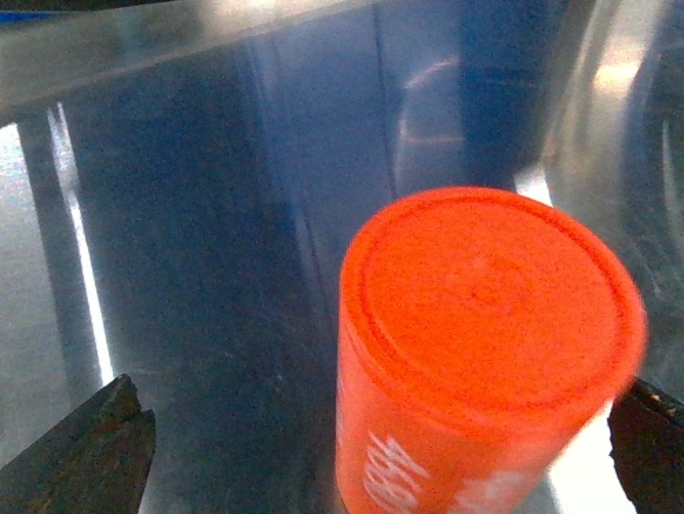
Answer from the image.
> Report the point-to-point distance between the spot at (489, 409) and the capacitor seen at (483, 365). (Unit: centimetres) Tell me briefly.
I'd say 0.7 cm.
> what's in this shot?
A close-up of a bright orange-red cylinder with a rounded rim, in front of a shiny metallic surface, with dark gripper fingertips at the lower edges.
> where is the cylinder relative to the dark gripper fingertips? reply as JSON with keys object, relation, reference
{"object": "orange-red cylinder", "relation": "between", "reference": "dark gripper fingertips"}
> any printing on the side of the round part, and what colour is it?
Yes, there are white printed characters on its side.
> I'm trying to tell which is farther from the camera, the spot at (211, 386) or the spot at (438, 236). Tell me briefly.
The spot at (211, 386) is more distant.
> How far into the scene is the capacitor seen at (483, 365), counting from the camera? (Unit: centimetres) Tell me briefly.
It's about 7.7 cm away.
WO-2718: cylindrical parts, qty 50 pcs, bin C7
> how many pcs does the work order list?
50 pcs
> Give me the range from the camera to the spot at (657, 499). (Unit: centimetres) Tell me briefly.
Estimated at 8.6 cm.
